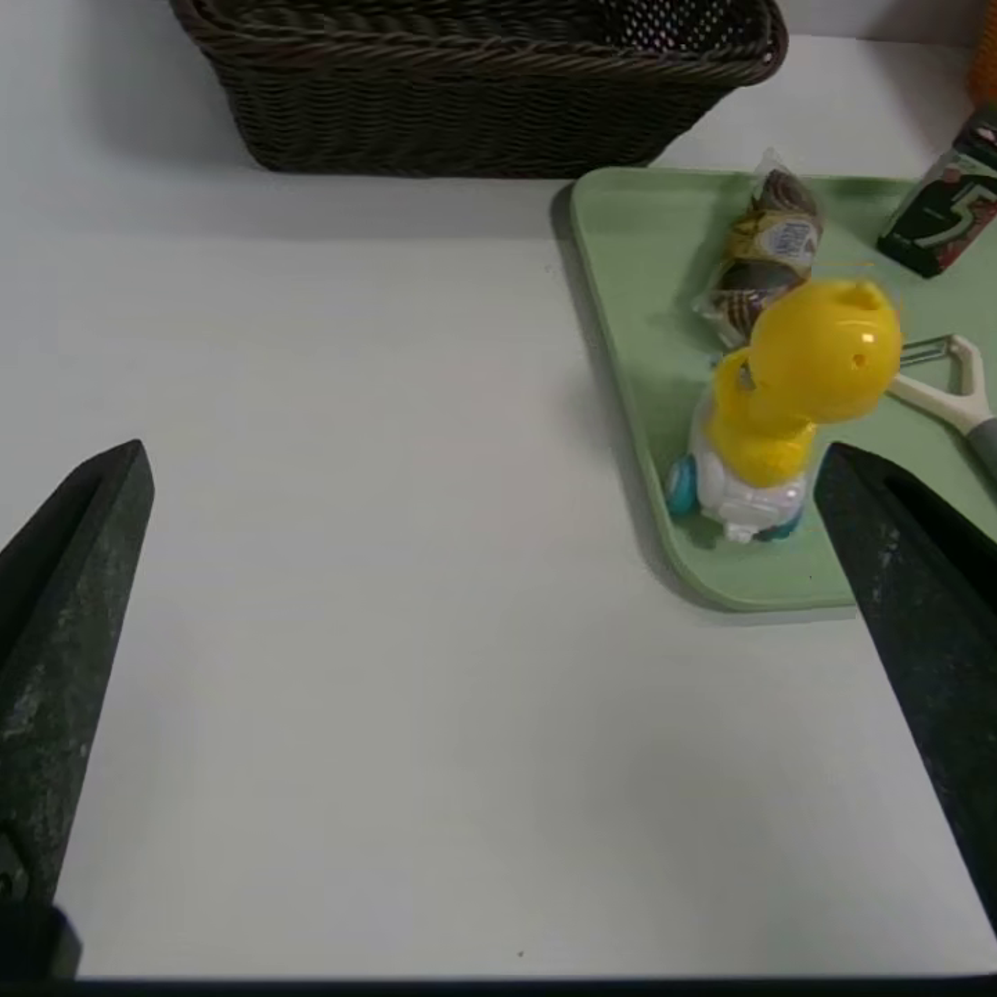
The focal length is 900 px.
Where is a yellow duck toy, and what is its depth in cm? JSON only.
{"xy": [816, 369], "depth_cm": 31.9}
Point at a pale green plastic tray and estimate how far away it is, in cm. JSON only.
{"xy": [655, 216], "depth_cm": 50.3}
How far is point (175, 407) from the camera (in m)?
0.398
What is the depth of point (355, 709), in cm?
34.2
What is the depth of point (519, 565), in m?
0.382
